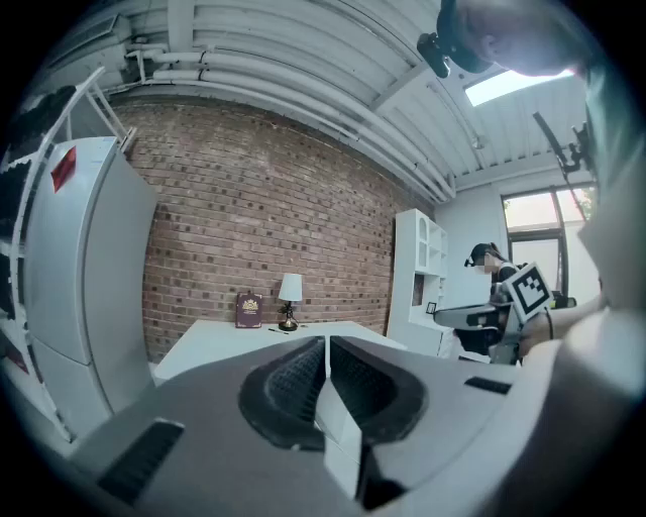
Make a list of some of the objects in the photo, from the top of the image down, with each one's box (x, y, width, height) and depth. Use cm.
1. white bookcase: [388, 209, 64, 146], 144.6 cm
2. table lamp: [279, 274, 23, 57], 94.7 cm
3. dark red book: [236, 293, 26, 35], 88.7 cm

